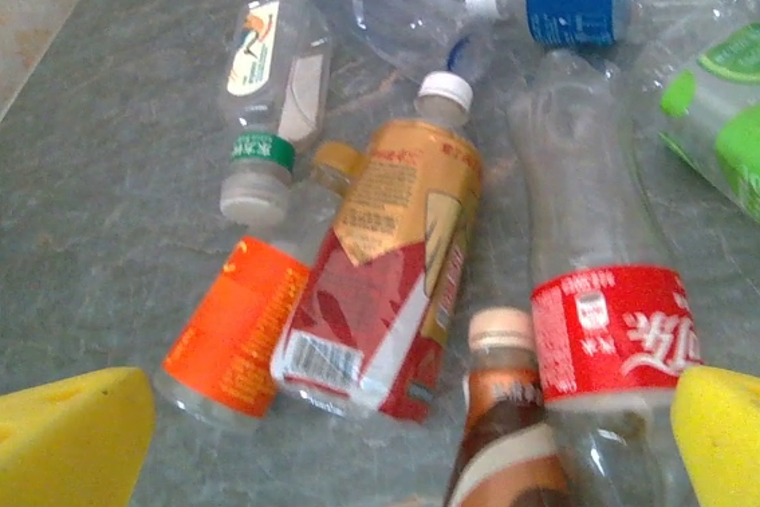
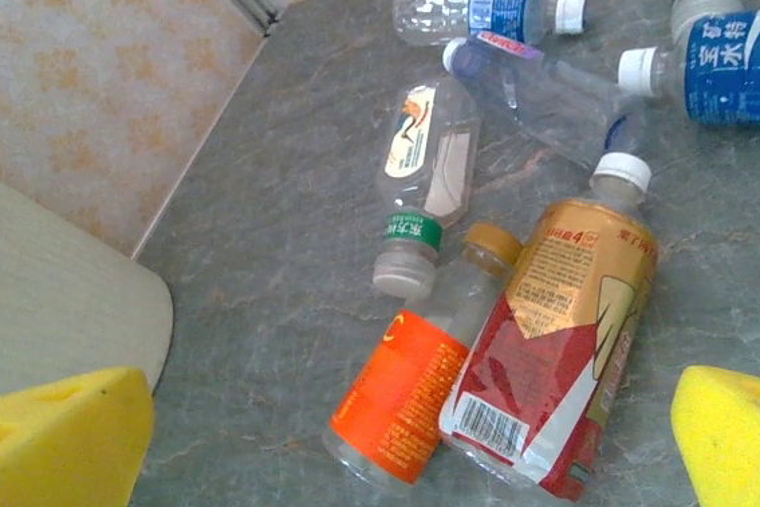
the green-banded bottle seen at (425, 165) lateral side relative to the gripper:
Right.
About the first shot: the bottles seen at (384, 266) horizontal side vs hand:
Left.
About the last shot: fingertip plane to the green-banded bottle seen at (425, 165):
10.3 inches.
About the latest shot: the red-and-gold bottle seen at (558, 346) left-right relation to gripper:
Right.
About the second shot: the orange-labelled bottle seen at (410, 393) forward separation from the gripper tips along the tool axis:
5.3 inches.
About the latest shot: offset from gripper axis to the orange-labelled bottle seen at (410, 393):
0.0 inches to the left / 5.6 inches down.
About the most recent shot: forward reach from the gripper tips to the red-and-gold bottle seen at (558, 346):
4.7 inches.
